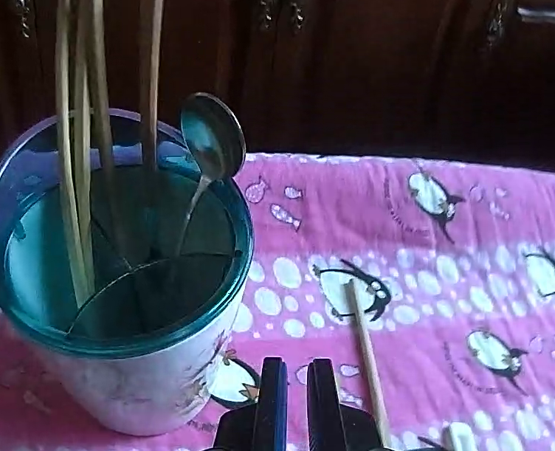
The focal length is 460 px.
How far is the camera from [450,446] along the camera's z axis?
24.1 centimetres

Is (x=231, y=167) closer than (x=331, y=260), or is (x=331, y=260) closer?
(x=231, y=167)

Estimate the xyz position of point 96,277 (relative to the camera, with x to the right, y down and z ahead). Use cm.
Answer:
(-9.2, 2.5, 21.7)

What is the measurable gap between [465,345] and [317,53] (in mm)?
598

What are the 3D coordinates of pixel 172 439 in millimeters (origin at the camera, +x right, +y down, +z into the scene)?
(-60, 118, 230)

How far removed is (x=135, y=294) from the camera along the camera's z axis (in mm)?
189

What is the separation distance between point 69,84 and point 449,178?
0.30 metres

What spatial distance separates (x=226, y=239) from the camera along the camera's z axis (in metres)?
0.20

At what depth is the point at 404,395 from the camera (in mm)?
266

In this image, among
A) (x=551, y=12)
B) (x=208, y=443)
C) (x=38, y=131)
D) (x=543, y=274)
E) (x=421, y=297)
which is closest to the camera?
(x=38, y=131)

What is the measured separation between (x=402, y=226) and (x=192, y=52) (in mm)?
520

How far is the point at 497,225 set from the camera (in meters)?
0.36

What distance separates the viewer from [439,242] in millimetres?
352

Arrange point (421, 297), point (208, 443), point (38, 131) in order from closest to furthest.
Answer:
point (38, 131), point (208, 443), point (421, 297)

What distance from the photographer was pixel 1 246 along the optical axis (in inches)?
6.64

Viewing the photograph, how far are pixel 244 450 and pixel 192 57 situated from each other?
2.383 feet

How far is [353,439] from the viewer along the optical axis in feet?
0.27

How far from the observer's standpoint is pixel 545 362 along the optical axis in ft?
0.97

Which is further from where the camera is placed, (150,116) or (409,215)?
(409,215)

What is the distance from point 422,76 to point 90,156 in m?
0.75

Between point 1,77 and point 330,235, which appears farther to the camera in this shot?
point 1,77

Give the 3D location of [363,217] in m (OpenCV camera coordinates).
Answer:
(0.066, -0.007, 0.344)

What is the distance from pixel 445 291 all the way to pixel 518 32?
71.4 centimetres
